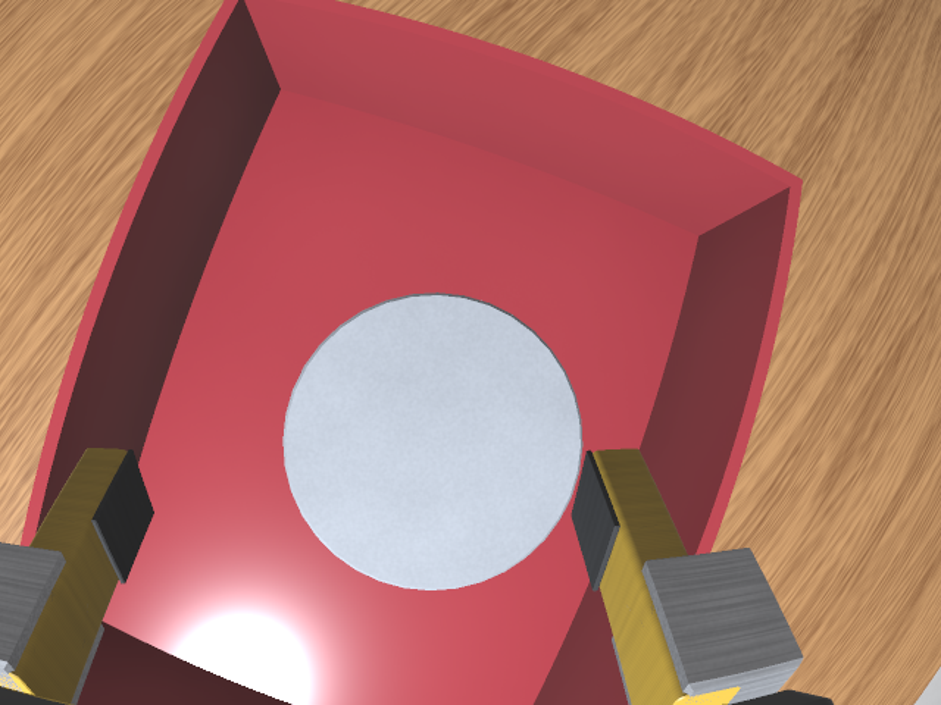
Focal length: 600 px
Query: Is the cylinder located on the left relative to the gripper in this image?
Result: no
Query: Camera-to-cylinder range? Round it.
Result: about 11 centimeters
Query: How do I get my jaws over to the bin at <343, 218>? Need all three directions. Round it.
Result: 1 centimeter to the left, 3 centimeters up, 9 centimeters forward
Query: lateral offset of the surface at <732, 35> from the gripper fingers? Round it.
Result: 15 centimeters to the right
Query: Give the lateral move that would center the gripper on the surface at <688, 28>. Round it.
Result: 13 centimeters to the right
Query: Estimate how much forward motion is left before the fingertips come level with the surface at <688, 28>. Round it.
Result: about 14 centimeters
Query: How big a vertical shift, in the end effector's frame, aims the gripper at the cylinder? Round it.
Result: 2 centimeters up
